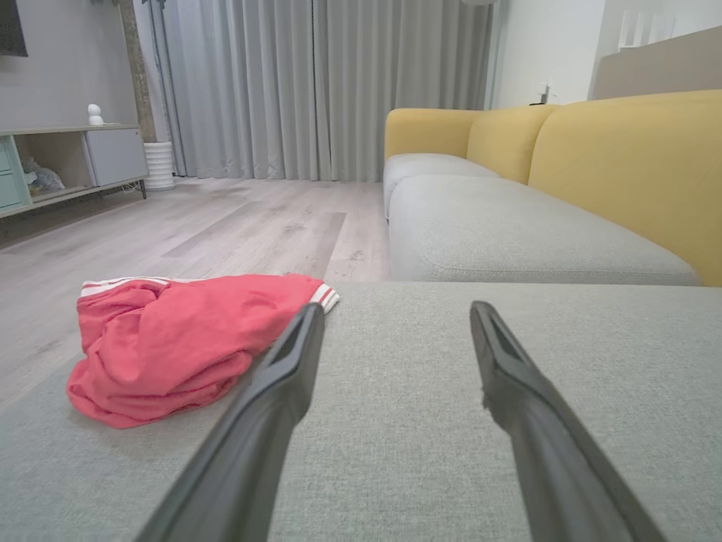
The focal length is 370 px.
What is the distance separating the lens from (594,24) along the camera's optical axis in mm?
1610

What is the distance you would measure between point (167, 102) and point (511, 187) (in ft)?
11.465

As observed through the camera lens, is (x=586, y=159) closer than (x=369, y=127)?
Yes

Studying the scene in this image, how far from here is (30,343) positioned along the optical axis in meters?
1.048

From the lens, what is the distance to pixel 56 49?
94.80 inches

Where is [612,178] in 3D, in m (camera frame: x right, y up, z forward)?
(0.726, 0.269, 0.996)

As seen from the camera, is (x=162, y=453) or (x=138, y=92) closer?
(x=162, y=453)

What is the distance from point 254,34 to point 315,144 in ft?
3.403

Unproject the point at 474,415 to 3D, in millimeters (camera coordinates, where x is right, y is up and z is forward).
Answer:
(78, -100, 241)

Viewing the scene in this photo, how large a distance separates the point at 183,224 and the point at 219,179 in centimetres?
166.8

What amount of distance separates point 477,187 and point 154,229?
1.730m

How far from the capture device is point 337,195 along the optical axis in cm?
300.7

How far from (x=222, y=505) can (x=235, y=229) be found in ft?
7.087

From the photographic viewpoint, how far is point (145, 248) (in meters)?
1.790

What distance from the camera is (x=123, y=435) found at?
248mm

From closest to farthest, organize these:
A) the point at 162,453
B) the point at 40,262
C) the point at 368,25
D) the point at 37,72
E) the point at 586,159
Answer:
the point at 162,453 → the point at 586,159 → the point at 40,262 → the point at 37,72 → the point at 368,25

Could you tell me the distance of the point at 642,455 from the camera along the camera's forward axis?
20.3cm

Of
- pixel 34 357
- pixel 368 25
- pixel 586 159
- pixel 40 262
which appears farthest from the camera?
pixel 368 25

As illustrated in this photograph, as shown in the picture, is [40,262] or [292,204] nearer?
[40,262]

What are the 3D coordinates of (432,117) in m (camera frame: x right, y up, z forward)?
(0.537, 1.136, 2.725)

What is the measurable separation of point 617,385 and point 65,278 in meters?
1.793

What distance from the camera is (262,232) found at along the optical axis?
2.015 metres

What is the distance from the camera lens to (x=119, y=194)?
2.958 m
